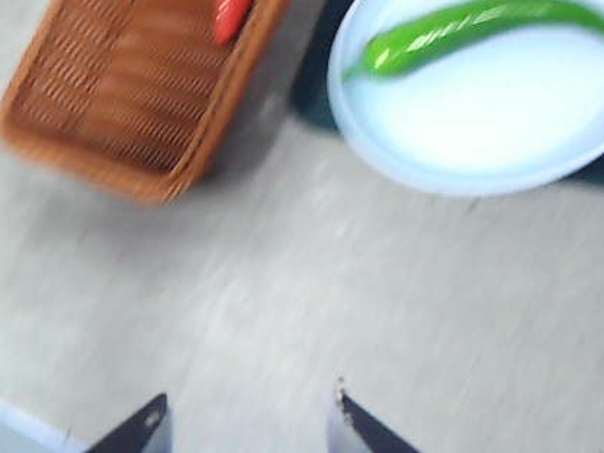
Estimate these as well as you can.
How far would the fingers have to move in a straight line to touch the pepper?
366 millimeters.

Figure out the distance from the fingertips to the plate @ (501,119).
347 millimeters.

